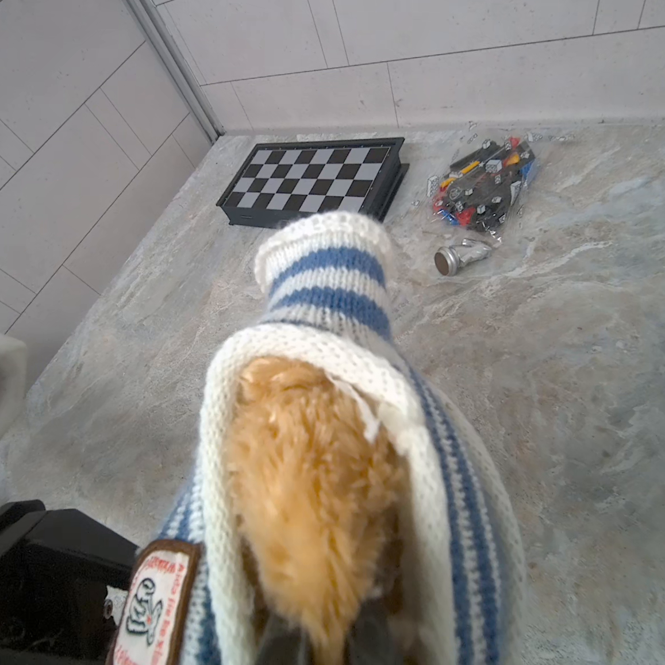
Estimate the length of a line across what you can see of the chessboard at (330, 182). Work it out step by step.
Physical size ≈ 25.6 cm
Opposite edges: (227, 187), (401, 179)
Size in pixels = √((401 − 227)² + (187 − 179)²) = 174 px
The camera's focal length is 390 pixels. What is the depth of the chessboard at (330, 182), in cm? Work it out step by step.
Distance from the camera = focal length × physical size / size in pixels = 390 × 25.6 / 174 = 57.4 cm
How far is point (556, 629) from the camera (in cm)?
25.0
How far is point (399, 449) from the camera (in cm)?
8.0
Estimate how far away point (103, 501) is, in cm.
43.4
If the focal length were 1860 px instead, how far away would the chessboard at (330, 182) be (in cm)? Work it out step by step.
Distance from the camera = focal length × physical size / size in pixels = 1860 × 25.6 / 174 = 273.7 cm
